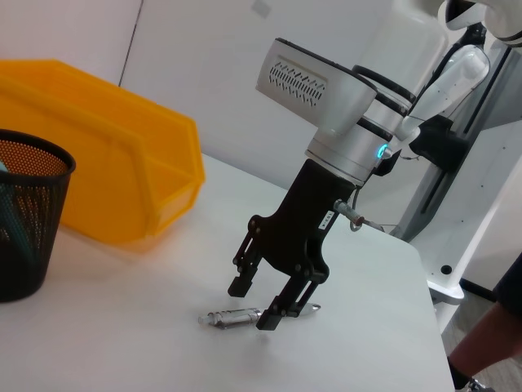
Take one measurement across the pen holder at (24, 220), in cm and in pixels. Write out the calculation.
Actual size ~ 12.0 cm
Edges: (37, 137), (37, 289)
Size in pixels = 289 - 137 = 152 px
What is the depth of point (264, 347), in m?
0.438
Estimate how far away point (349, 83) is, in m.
0.353
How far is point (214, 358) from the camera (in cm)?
40.1
